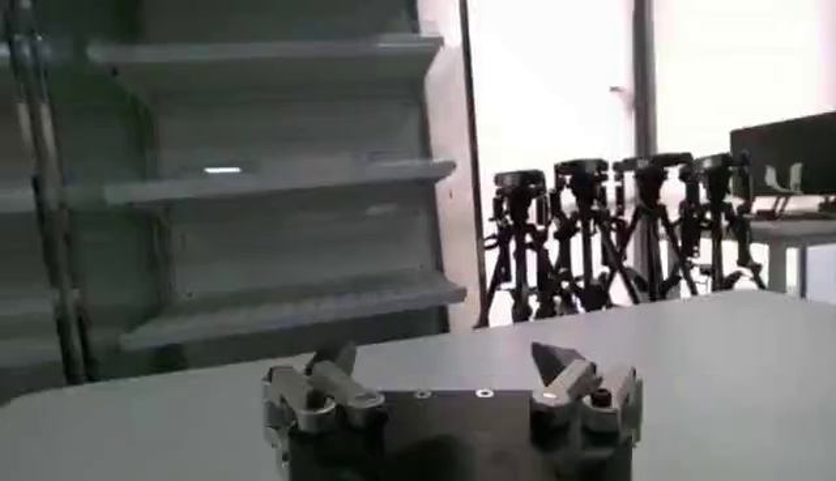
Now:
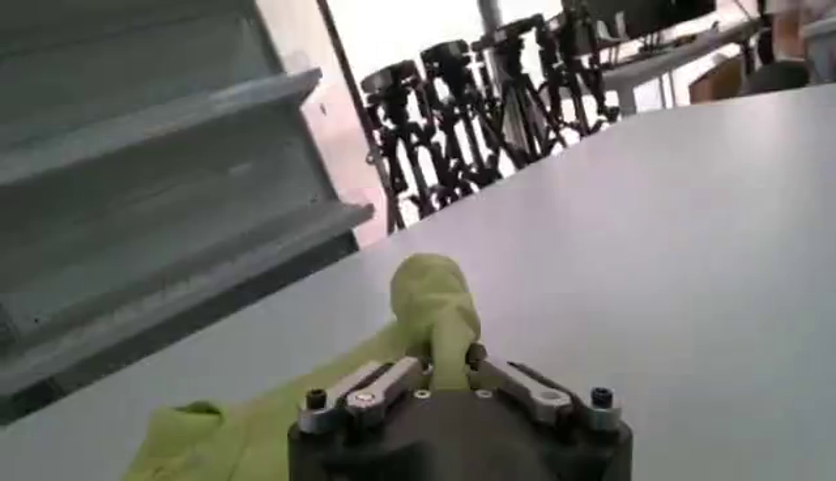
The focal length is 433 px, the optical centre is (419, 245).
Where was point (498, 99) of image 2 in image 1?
[627, 222]
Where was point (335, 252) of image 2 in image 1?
[424, 319]
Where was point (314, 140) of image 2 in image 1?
[437, 217]
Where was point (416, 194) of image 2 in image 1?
[515, 289]
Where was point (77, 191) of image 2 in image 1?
[247, 209]
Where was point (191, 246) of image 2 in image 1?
[310, 275]
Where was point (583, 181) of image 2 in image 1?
[640, 343]
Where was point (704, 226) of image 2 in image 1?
[707, 438]
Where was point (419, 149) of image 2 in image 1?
[528, 250]
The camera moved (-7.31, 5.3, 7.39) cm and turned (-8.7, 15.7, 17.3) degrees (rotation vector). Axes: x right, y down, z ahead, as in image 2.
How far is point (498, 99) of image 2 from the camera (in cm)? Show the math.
In image 1: (627, 222)
Lens distortion: small
Without the rotation = (627, 222) rotated by (8.7, -15.7, -17.3) degrees = (476, 119)
Shift in x = 476 − 498 = -22 px
Pixels from centre = 476 − 419 = 57 px
Depth = (focal length × move right − pixels from centre × move ahead) / shift = (433 × (-7.31) − 57 × 7.39) / (-22) = (-3165.23 − 421.23) / (-22) = -3586.46 / (-22) = 163.0 cm
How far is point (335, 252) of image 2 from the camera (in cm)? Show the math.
In image 1: (424, 319)
Lens distortion: small
Without the rotation = (424, 319) rotated by (8.7, -15.7, -17.3) degrees = (318, 268)
Shift in x = 318 − 335 = -17 px
Pixels from centre = 318 − 419 = -101 px
Depth = (focal length × move right − pixels from centre × move ahead) / shift = (433 × (-7.31) − (-101) × 7.39) / (-17) = (-3165.23 − (-746.39)) / (-17) = -2418.84 / (-17) = 142.3 cm
